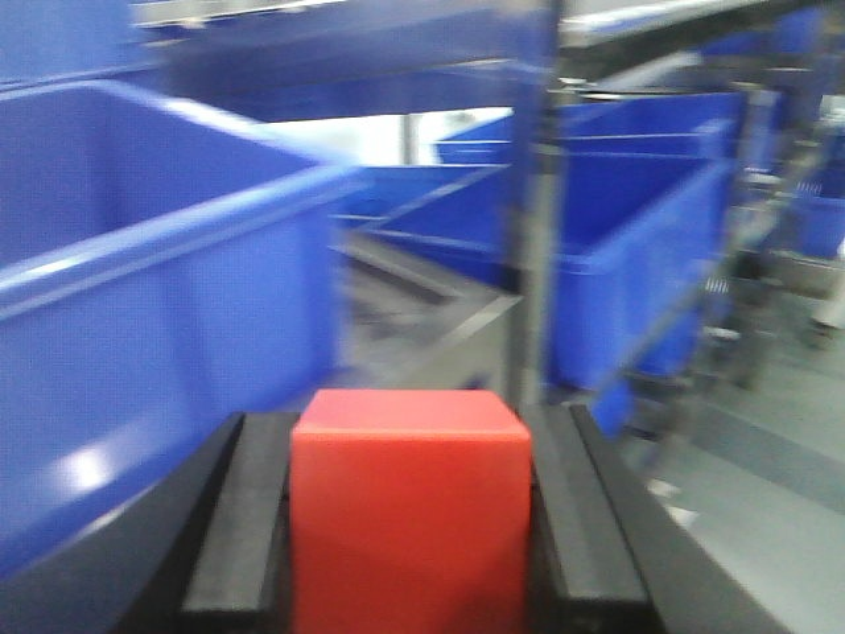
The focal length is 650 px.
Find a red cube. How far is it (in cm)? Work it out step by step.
Pixel: (413, 528)
Endpoints: (289, 511), (530, 511)
Apparent size = 530 - 289 = 241 px
Physical size ~ 3.5 cm
Depth = focal length * physical size / apparent size = 650 * 3.5 / 241 = 9.4 cm
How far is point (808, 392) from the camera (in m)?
1.932
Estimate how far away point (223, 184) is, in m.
0.544
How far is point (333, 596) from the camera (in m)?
0.097
